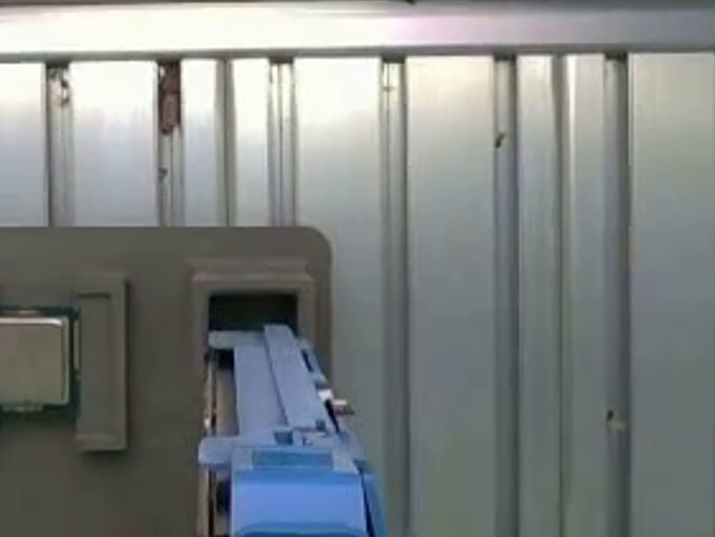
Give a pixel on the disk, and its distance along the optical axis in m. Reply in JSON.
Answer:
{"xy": [288, 467], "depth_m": 0.135}

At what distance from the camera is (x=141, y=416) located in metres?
0.350

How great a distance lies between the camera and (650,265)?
37.9 centimetres

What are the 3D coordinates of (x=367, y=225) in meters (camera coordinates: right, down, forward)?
(0.003, -0.016, 0.364)

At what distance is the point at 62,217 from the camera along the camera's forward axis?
0.352 metres

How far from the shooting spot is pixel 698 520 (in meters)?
0.388

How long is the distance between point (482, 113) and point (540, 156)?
26 mm

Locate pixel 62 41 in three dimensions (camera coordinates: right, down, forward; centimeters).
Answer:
(-10.4, -8.0, 34.4)

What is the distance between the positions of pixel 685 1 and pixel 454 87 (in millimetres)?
88

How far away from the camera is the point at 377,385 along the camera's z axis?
14.48 inches

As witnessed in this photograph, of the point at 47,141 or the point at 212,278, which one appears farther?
the point at 47,141

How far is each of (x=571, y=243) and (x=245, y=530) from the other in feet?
0.883

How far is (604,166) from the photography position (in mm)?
374

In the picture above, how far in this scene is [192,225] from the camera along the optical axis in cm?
35.4

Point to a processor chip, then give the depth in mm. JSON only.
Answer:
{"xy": [24, 362], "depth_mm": 331}

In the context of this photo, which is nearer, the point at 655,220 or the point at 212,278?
the point at 212,278

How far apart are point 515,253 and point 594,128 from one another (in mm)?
53

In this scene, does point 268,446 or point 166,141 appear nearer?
point 268,446

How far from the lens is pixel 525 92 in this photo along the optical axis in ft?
1.207
